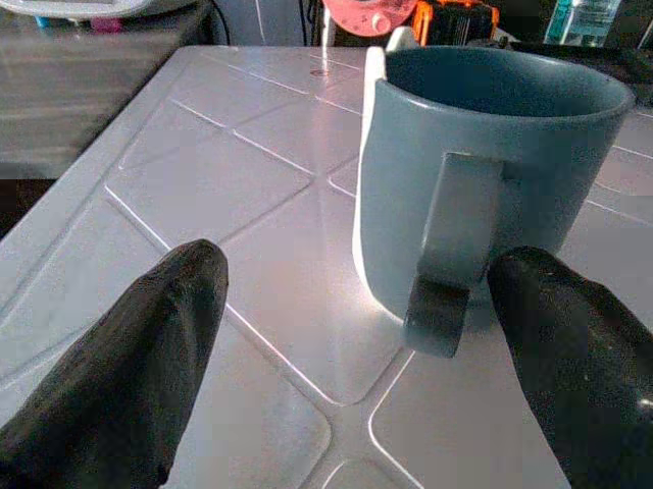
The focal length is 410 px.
I'd like to know the distance between the spot at pixel (x=417, y=309) and the spot at pixel (x=386, y=447). (Unit: cm) 5.8 centimetres
Tell me the distance from the viewpoint to the spot at pixel (x=369, y=208). (Unit: cm) 14.4 centimetres
Looking at this photo, what's the depth of the spot at pixel (x=386, y=447) in cm? 13.1 centimetres
Between the spot at pixel (x=417, y=309) and the spot at pixel (x=49, y=199), which is further from where the shot was taken? The spot at pixel (x=49, y=199)
